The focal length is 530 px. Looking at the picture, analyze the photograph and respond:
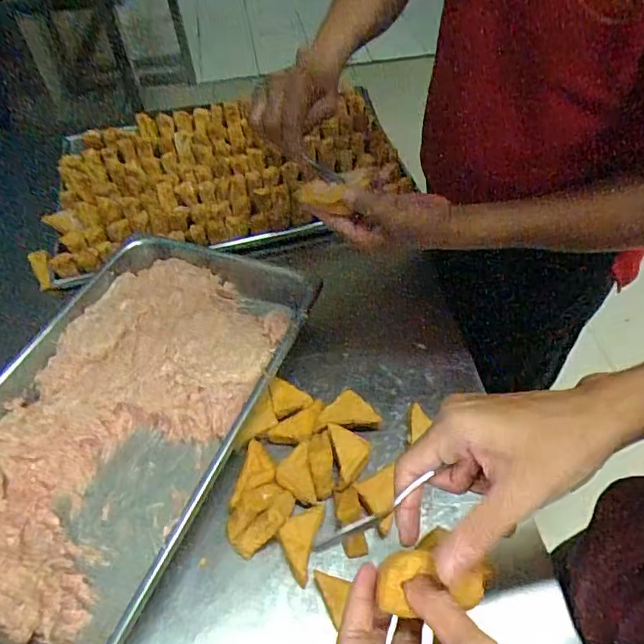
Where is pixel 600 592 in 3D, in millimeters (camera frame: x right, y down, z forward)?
(246, 239, 464)

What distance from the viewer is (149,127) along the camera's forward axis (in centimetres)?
110.2

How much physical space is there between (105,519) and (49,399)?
0.599 ft

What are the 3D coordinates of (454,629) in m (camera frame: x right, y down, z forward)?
(0.072, 0.167, 0.286)

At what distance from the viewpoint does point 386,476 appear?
0.599 m

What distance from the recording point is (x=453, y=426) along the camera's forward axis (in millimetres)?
332

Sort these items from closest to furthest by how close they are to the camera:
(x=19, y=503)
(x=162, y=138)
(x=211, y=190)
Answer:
(x=19, y=503) < (x=211, y=190) < (x=162, y=138)

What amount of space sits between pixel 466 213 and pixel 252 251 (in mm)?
426

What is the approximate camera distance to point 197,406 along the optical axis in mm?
664

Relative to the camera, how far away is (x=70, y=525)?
60.6 centimetres

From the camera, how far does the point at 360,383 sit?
717mm

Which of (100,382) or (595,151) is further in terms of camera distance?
(100,382)

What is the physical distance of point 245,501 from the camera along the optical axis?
588 millimetres

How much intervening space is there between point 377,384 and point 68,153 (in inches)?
30.89

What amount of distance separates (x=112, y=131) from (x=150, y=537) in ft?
2.724

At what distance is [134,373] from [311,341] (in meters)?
0.245

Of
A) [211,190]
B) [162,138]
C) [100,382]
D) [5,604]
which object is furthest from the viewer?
[162,138]

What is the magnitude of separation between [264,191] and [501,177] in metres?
0.408

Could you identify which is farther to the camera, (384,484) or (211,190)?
(211,190)

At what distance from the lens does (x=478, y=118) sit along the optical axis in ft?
2.286

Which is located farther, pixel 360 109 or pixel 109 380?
pixel 360 109

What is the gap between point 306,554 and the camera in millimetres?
553

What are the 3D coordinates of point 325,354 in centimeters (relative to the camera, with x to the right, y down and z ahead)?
(0.5, 4.6, 74.1)
